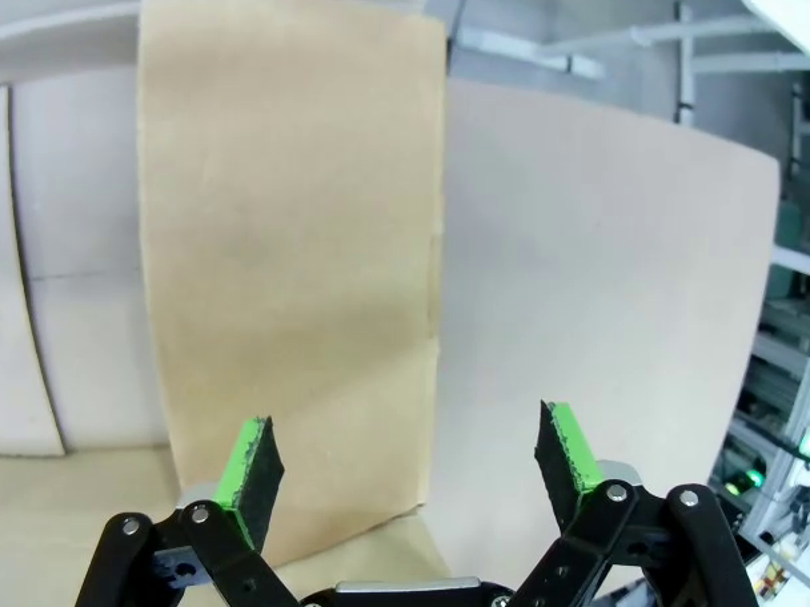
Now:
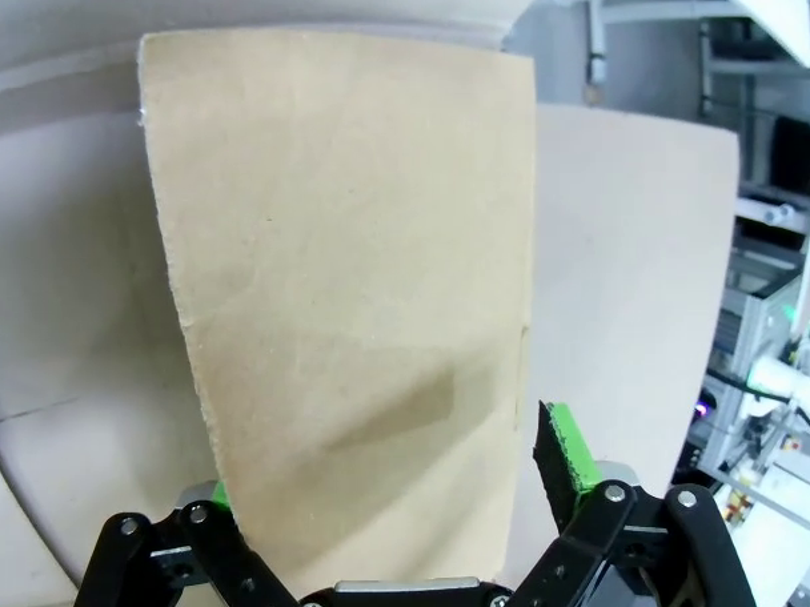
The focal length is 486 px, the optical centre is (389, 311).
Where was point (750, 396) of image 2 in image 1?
[801, 462]
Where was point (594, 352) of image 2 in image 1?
[601, 341]
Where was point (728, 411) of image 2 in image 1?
[776, 477]
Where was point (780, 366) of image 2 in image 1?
out of view
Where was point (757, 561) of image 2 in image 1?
out of view
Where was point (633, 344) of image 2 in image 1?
[647, 346]
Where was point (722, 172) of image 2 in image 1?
[758, 194]
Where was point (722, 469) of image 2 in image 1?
[764, 538]
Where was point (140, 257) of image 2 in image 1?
hidden
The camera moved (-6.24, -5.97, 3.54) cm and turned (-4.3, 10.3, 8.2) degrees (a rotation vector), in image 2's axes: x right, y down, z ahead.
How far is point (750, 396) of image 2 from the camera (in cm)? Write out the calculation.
Match in image 1: (801, 462)
Lens distortion: too large to triangulate
Estimated depth: about 115.5 cm
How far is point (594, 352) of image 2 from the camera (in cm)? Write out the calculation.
Match in image 1: (601, 341)
Lens distortion: too large to triangulate
Estimated depth: about 38.0 cm
